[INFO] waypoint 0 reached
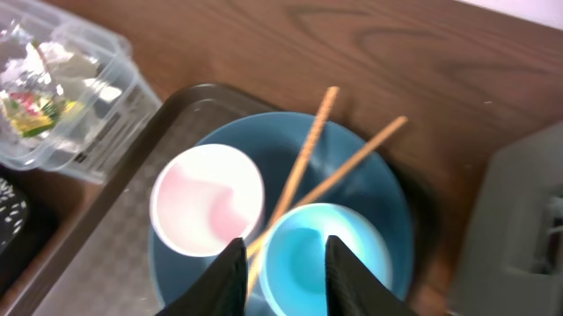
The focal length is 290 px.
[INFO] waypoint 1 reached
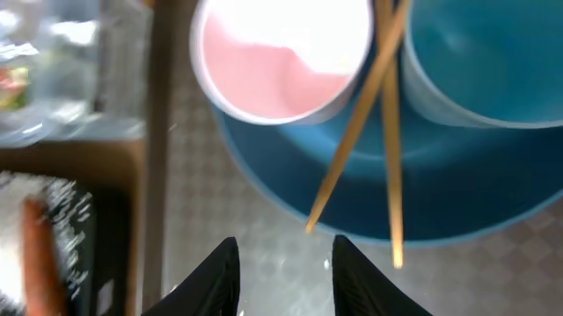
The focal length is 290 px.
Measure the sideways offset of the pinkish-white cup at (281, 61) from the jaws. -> Right 0.001 meters.
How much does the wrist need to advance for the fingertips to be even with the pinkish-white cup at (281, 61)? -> 0.065 meters.
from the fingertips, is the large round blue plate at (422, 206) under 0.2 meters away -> Yes.
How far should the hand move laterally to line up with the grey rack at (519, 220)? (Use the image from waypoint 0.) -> Right 0.170 meters.
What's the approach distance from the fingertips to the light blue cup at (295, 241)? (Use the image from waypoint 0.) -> 0.121 meters.
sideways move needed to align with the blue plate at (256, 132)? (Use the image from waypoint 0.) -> Left 0.022 meters.
